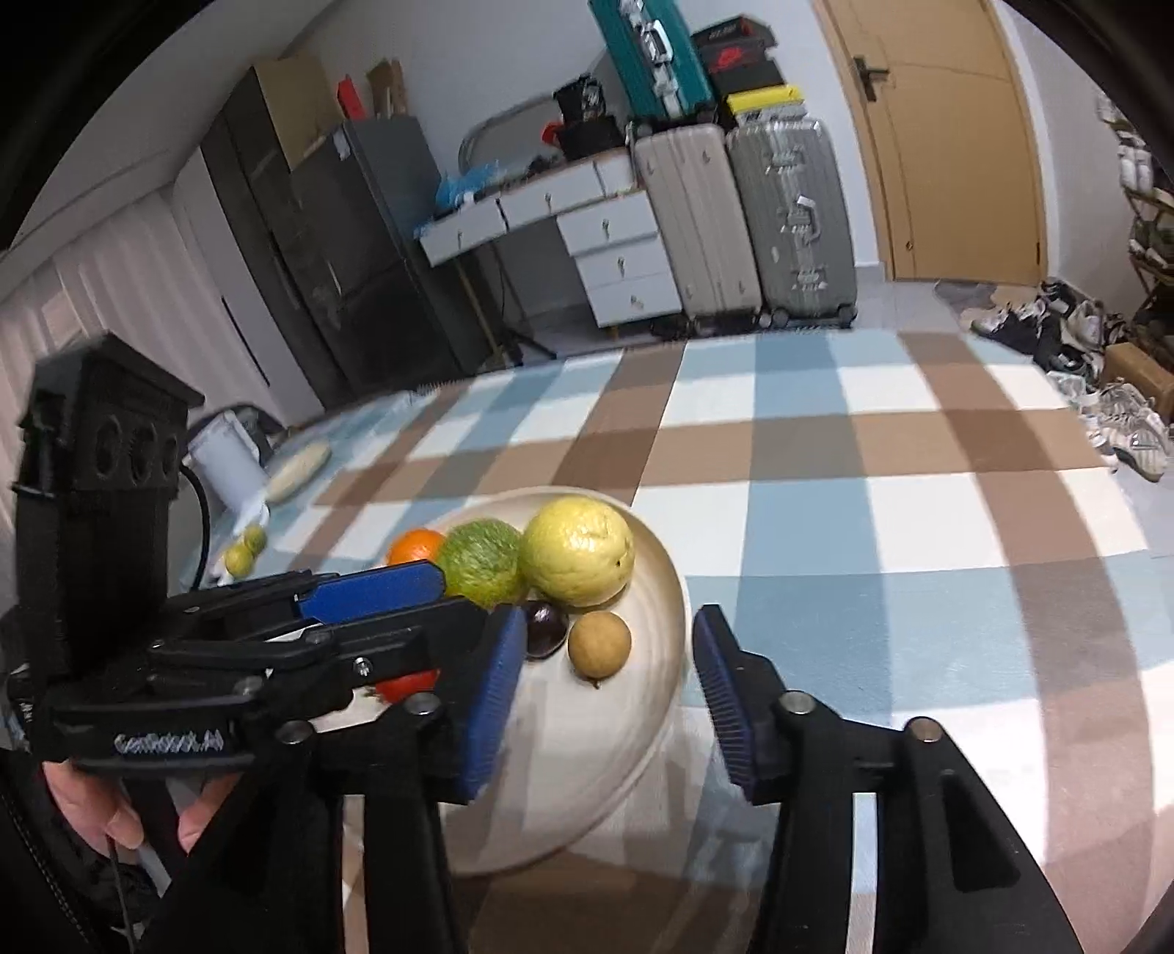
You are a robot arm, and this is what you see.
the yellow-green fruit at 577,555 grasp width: 4.8 cm.
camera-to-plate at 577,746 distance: 15.5 cm.
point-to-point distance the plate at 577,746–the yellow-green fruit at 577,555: 7.6 cm.
